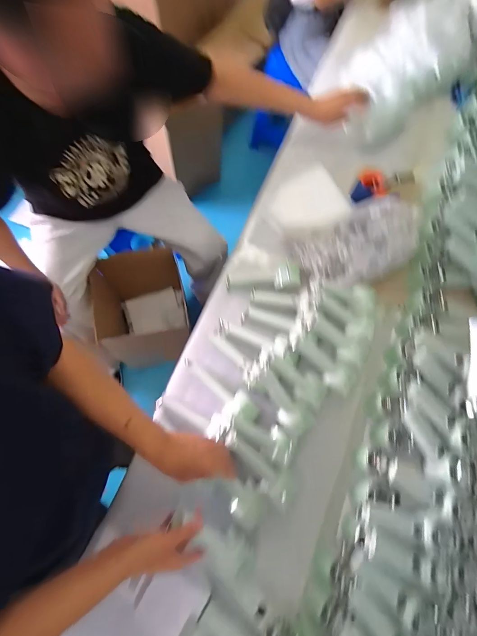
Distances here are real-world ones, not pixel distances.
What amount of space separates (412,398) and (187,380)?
472 mm

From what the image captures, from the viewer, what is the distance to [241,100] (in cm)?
92.2

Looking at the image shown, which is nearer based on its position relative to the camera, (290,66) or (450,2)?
(450,2)

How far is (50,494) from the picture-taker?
40.0cm

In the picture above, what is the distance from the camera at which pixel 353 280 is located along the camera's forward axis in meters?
0.762

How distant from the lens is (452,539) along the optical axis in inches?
23.45

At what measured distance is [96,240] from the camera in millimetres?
986

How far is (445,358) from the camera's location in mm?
728

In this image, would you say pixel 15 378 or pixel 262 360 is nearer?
pixel 15 378

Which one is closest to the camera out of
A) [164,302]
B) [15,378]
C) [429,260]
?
[15,378]

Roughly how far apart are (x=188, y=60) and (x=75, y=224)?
1.747 ft

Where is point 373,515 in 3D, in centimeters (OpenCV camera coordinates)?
(24.7, 36.2, 60.4)

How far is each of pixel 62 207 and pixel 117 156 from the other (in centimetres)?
29.1

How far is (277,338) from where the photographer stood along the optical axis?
28.40 inches

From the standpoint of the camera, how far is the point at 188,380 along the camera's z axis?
71.4 centimetres

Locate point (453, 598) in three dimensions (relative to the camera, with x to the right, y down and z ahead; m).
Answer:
(0.384, 0.502, 0.589)

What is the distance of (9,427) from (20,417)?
1.3 cm

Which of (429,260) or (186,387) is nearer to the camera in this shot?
(186,387)

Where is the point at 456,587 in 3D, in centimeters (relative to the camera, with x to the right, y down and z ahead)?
(39.7, 49.1, 60.1)

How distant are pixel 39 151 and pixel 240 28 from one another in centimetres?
149.6

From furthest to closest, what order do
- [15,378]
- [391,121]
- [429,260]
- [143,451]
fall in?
[391,121], [429,260], [143,451], [15,378]

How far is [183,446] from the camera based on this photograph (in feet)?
1.797

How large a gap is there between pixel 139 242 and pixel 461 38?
49.00 inches
